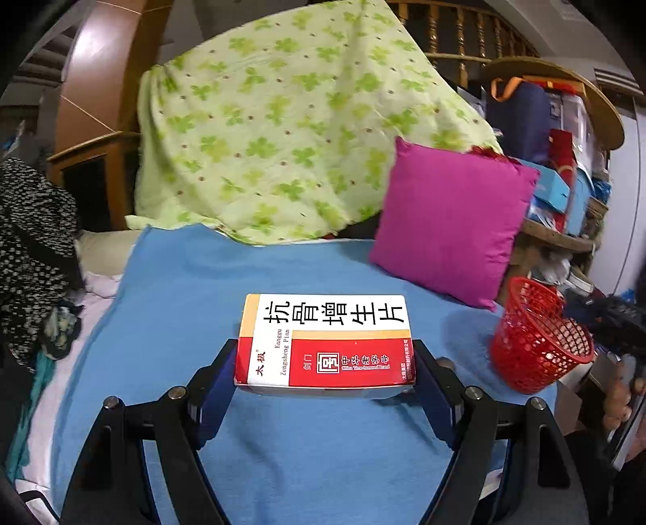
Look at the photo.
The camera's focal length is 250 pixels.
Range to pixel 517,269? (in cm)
62.4 centimeters.
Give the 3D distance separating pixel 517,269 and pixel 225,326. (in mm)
It comes to 845 millimeters.
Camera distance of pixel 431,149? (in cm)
Somewhere near 54.6 centimeters.
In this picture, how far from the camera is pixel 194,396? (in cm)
Close to 7.1 centimeters.
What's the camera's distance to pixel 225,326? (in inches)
Looks like 16.8 inches.
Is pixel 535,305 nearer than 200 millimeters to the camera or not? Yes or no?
no
